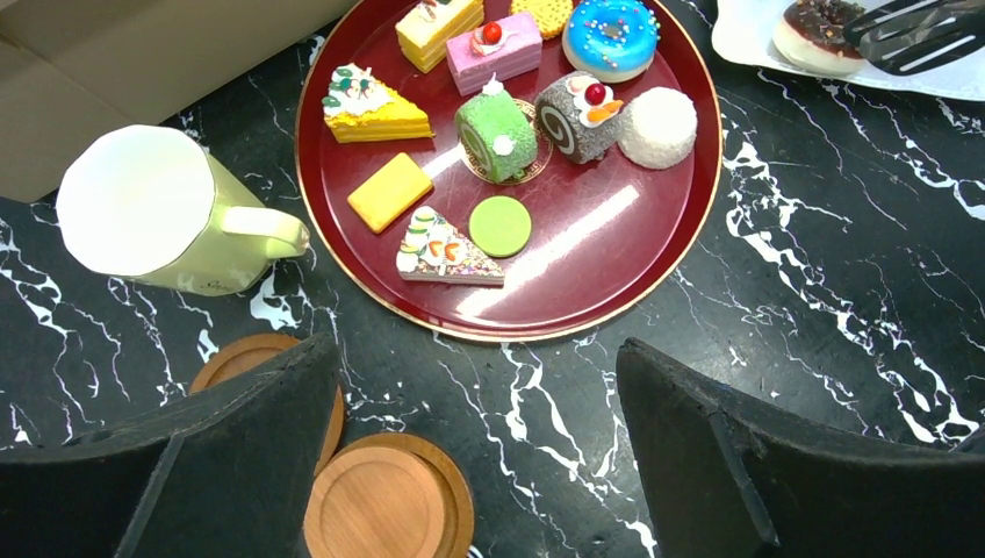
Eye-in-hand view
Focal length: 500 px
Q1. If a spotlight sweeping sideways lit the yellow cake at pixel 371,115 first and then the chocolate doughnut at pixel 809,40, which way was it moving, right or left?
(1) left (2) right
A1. (2)

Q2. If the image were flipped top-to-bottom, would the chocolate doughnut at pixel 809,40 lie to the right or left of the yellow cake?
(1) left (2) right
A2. (2)

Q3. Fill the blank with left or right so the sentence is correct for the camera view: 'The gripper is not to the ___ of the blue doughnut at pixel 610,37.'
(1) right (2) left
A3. (1)

